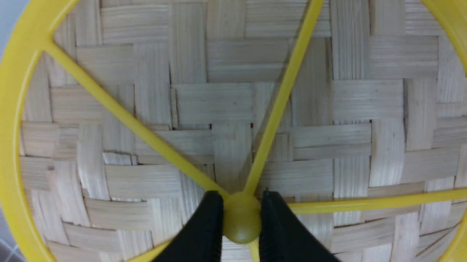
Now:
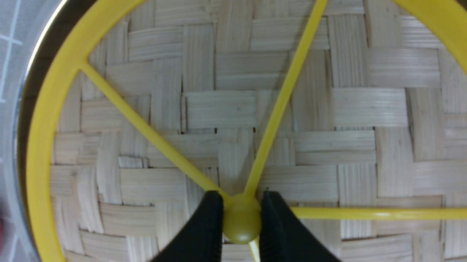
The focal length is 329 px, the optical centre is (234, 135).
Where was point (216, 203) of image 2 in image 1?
on the gripper
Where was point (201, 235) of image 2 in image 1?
on the gripper
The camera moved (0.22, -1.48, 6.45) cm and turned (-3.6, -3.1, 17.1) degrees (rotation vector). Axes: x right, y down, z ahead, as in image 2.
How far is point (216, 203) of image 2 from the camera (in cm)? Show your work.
In image 1: it moves with the camera, so can't triangulate
Estimated depth ≈ 10.4 cm
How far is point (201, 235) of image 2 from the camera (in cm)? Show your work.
In image 1: it moves with the camera, so can't triangulate
Estimated depth ≈ 8.5 cm
